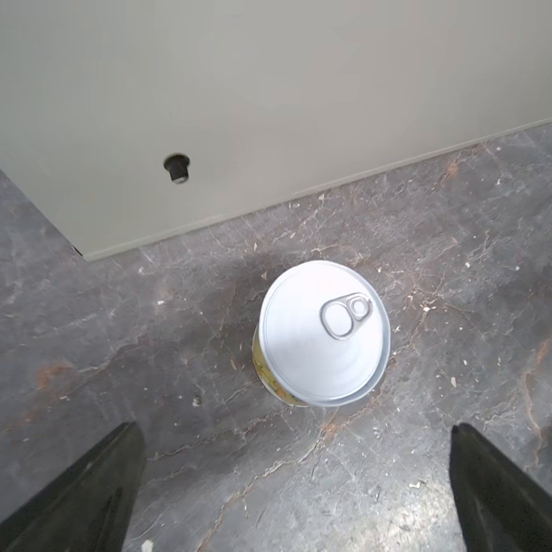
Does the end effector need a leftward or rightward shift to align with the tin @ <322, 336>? right
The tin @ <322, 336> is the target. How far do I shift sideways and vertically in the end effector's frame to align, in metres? 0.018 metres right / 0.021 metres down
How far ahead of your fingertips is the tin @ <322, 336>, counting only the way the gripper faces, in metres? about 0.074 metres
